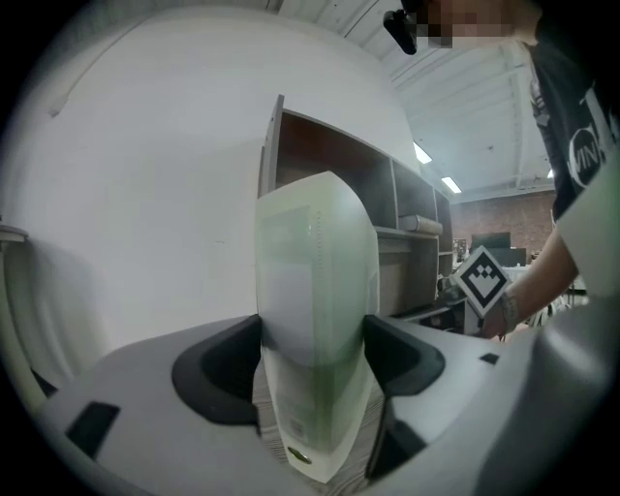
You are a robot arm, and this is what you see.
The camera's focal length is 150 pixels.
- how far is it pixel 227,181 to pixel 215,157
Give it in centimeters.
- 7.3 cm.
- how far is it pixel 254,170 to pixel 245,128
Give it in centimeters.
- 13.7 cm.
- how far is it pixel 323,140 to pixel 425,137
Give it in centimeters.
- 286.5 cm.
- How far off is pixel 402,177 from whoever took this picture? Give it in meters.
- 0.440 m.
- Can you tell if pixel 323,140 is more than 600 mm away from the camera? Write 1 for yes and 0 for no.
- 0
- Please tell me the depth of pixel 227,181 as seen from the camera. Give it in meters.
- 0.301 m.
